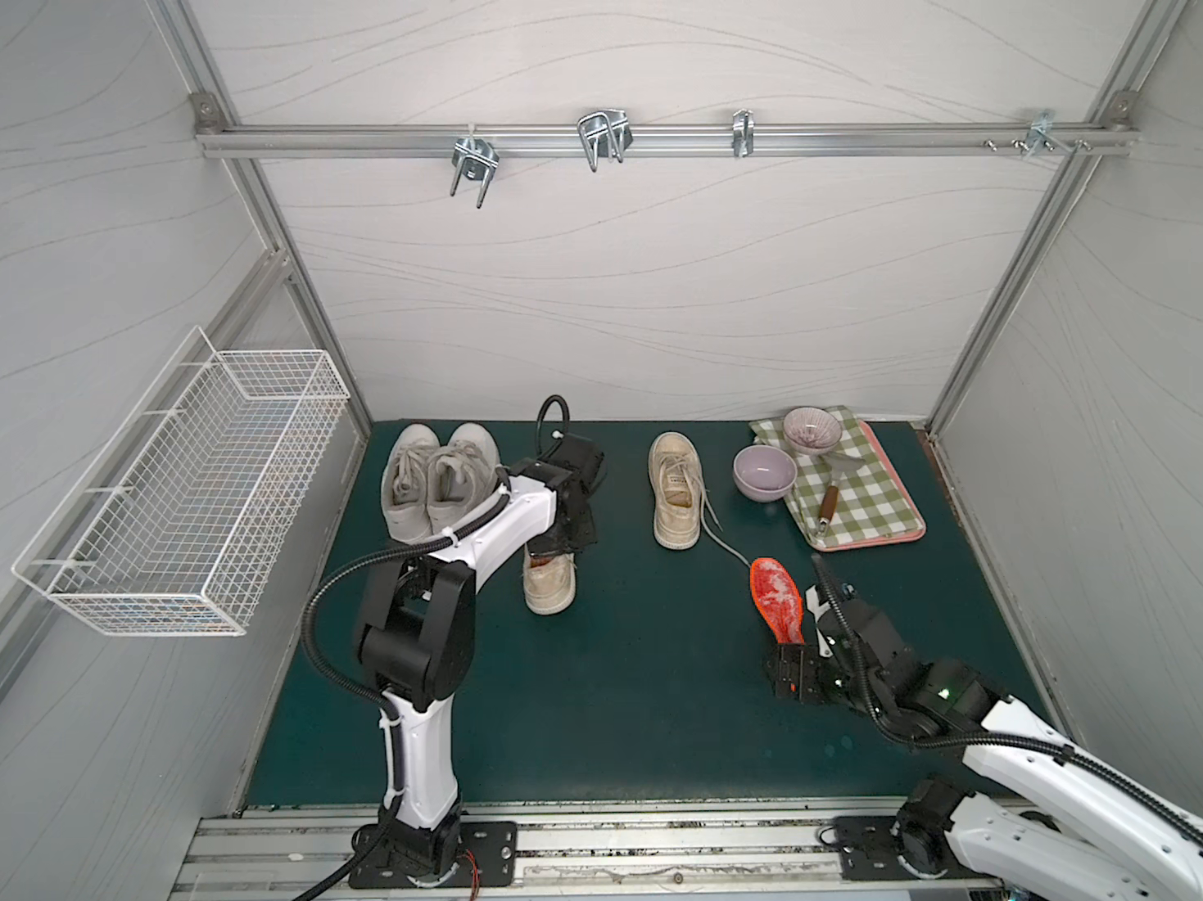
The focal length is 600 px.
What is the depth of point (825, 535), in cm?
105.0
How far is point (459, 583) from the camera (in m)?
0.509
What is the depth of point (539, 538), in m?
0.684
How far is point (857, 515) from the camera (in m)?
1.090
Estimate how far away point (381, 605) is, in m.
0.527
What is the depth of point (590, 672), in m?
0.910
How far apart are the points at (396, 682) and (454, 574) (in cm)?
11.2
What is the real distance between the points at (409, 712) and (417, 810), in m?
0.151
